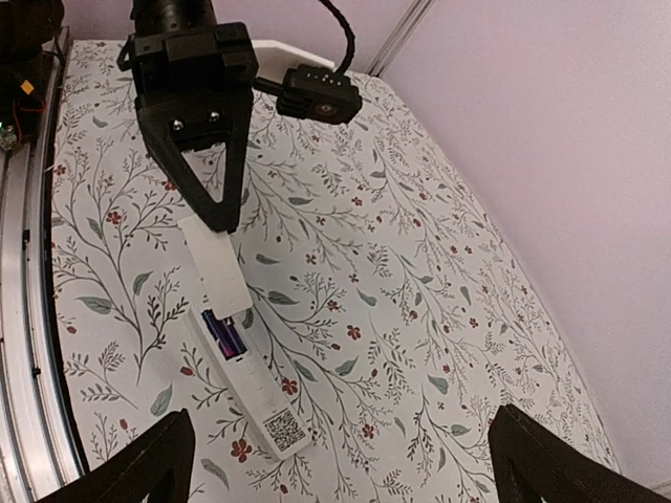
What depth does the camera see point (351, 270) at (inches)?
16.4 in

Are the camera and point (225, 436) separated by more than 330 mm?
no

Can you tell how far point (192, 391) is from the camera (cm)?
25.8 cm

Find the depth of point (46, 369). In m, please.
0.204 m

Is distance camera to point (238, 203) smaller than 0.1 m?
no

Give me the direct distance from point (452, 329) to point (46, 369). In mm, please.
443 mm

